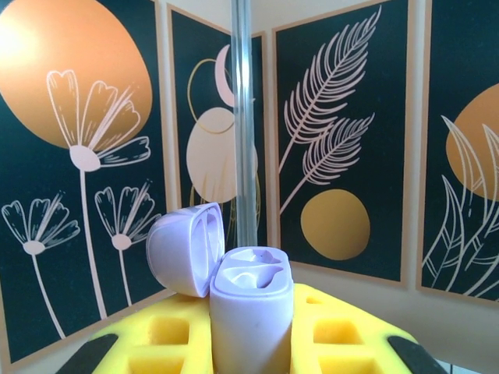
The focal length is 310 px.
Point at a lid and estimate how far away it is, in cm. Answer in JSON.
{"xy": [185, 241], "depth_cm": 7.3}
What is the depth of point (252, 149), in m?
0.870
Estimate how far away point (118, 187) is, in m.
0.582
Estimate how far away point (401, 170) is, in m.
0.664
